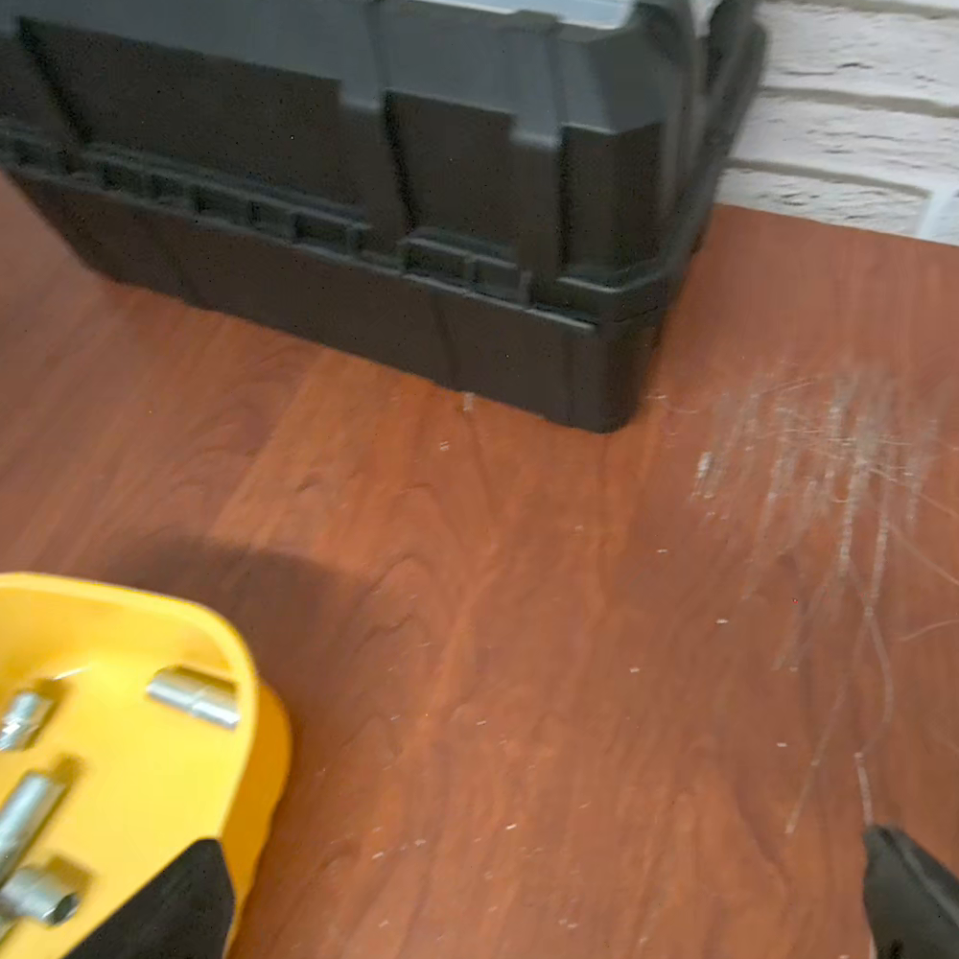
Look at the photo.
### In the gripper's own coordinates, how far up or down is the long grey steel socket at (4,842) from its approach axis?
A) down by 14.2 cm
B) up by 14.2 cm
A)

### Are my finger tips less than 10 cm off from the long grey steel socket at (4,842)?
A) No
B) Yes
A)

